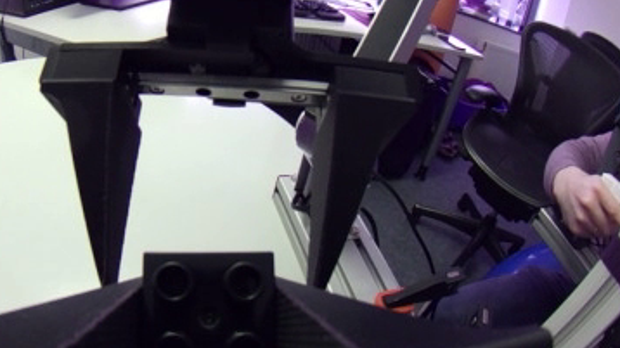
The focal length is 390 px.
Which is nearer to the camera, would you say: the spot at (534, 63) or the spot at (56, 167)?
spot at (56, 167)
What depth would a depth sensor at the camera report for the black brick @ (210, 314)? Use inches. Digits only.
3.4
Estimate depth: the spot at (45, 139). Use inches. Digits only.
19.6
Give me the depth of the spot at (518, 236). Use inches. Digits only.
63.5
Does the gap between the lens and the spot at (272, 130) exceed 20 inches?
Yes.
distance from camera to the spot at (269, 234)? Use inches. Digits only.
18.4
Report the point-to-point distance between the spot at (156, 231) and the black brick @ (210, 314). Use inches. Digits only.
14.5
